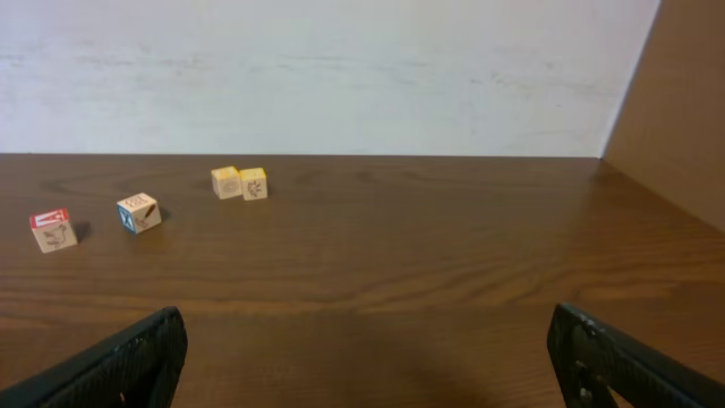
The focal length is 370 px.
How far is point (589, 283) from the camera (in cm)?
37.1
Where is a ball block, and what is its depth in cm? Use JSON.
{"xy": [253, 176], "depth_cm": 46.5}
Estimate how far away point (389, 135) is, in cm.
60.2
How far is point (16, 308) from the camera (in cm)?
30.4
